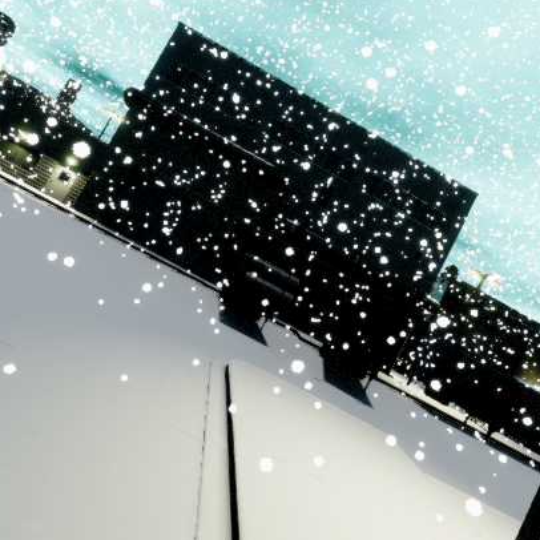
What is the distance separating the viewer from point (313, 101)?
2981cm

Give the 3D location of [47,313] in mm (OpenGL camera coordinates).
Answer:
(-4432, -815, -8545)

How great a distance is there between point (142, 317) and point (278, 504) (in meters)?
7.61

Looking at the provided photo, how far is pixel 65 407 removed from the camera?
5.72 metres

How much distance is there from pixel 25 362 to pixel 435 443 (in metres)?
15.8

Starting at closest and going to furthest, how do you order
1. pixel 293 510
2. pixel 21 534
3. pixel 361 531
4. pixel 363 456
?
1. pixel 21 534
2. pixel 293 510
3. pixel 361 531
4. pixel 363 456

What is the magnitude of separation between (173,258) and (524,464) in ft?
80.7

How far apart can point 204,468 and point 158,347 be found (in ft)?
15.3

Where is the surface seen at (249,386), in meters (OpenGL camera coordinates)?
(-0.48, -2.63, -10.15)

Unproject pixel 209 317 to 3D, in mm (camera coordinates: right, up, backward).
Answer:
(-2498, -1847, -17771)

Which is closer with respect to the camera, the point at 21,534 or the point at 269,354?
the point at 21,534

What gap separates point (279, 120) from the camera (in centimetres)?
2961

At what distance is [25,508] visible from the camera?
390 cm

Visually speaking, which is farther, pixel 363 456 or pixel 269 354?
pixel 269 354

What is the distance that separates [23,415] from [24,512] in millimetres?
1478

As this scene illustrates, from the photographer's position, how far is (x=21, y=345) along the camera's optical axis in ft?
22.0

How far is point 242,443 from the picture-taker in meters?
6.83

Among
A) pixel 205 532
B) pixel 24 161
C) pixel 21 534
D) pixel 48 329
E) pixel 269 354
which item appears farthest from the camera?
pixel 24 161

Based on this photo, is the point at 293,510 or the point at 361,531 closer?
the point at 293,510

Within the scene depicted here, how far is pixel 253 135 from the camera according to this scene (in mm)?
29272

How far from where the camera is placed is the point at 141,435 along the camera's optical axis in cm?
609

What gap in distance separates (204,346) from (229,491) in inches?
279

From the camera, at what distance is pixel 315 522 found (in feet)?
19.1
